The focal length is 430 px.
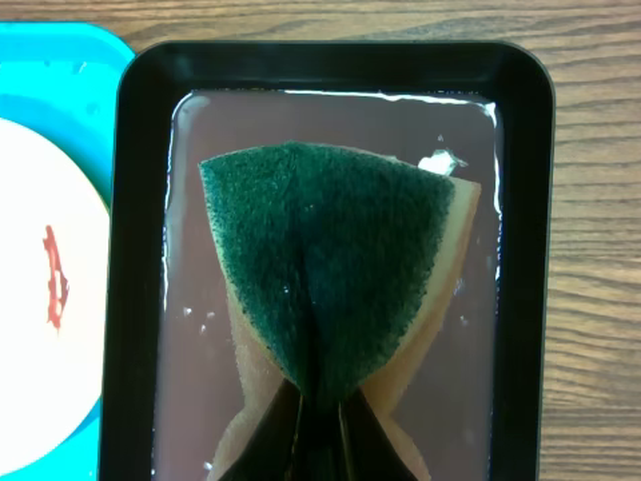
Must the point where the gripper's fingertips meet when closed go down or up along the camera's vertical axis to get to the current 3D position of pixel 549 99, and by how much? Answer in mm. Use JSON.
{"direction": "up", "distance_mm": 91}

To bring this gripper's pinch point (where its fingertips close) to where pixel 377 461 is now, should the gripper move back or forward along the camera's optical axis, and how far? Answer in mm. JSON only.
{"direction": "back", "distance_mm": 36}

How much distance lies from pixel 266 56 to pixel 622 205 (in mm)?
185

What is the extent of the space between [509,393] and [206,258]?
0.533 feet

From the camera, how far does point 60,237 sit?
0.761 feet

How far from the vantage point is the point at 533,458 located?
0.18m

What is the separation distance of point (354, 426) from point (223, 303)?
0.544 feet

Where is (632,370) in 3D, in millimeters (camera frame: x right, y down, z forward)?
(150, 63, 208)

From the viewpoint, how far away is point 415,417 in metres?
0.22

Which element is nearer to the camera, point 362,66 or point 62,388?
point 362,66

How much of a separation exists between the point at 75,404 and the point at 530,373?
22.5 cm

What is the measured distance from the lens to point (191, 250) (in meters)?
0.23

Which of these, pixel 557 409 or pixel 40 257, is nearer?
pixel 557 409

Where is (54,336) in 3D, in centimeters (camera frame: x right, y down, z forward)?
(-14.4, 5.1, 23.1)

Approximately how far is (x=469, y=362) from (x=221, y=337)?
126mm

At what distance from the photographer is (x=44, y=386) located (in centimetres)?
23.1

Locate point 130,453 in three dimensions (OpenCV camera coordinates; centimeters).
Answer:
(-9.4, 10.6, 21.3)

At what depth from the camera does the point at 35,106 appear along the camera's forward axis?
0.24 m

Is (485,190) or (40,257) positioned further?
(40,257)

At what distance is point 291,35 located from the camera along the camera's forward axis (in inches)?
8.97

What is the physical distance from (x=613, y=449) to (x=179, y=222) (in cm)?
24.3

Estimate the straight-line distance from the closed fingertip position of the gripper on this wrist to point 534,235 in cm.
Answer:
13.2

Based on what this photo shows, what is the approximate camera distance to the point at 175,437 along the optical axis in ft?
0.75

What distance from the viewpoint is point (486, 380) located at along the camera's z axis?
0.695 feet

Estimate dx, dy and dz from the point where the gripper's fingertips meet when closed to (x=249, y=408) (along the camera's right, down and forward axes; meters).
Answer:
(-0.036, 0.052, 0.129)
